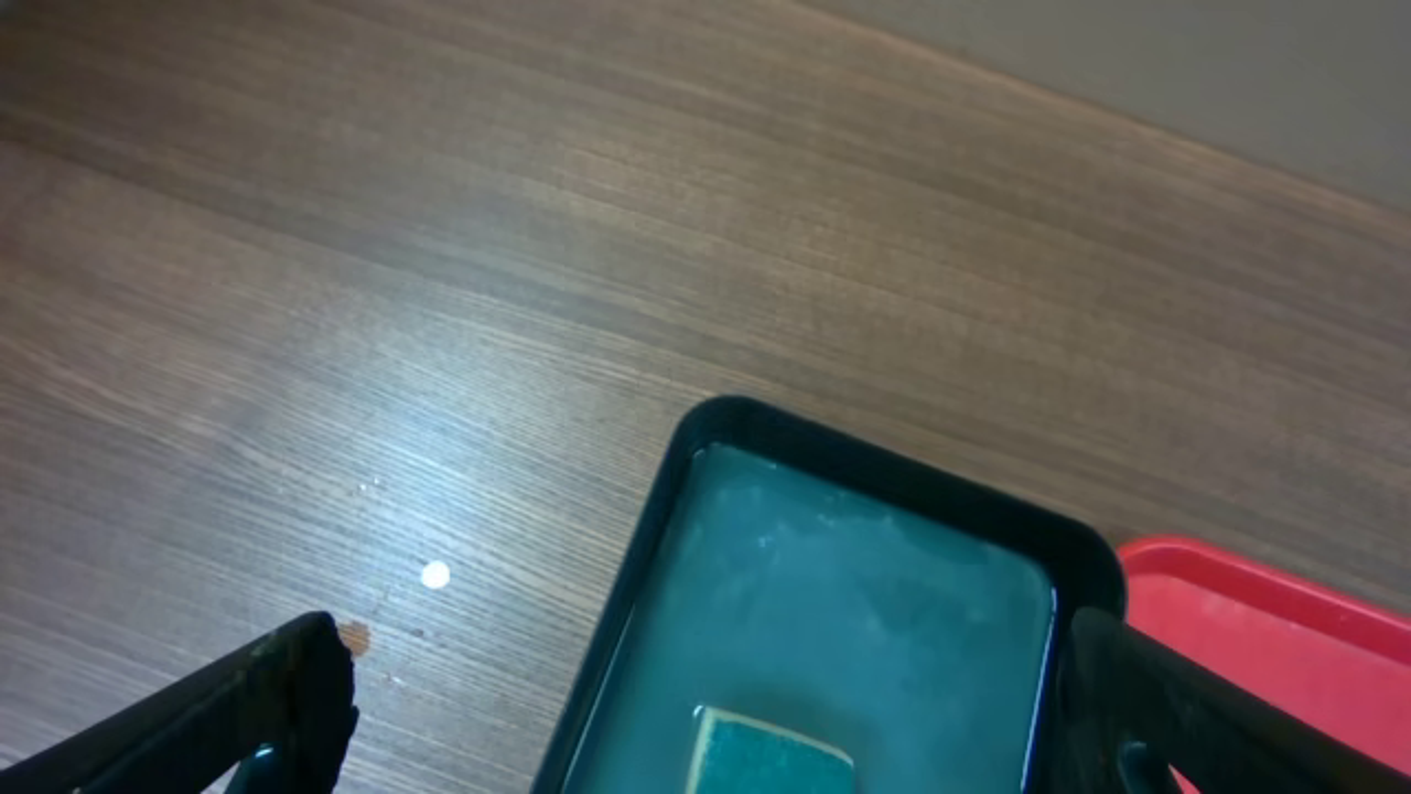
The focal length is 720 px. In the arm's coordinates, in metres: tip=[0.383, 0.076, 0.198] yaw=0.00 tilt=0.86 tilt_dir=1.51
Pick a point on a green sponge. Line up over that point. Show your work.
Green sponge: pixel (757, 759)
Spot straight below the gripper: (668, 683)
Gap right in the picture ≈ 0.031 m
Gap up in the picture ≈ -0.025 m
Picture right, in the arm's axes = (cos(yaw), sin(yaw)) = (cos(0.00), sin(0.00)) = (1.000, 0.000)
Picture up, in the arm's axes = (-sin(yaw), cos(yaw)) = (0.000, 1.000)
Move = gap right × picture right + gap up × picture up = 0.031 × (1.000, 0.000) + (-0.025) × (0.000, 1.000) = (0.031, -0.025) m
Goal = tip + move = (0.383, 0.076) + (0.031, -0.025) = (0.414, 0.051) m
Length of the move = √(0.031² + (-0.025)²) = 0.040 m
Lined up before the move (within 0.02 m)? 0.040 ≥ 0.02, so no
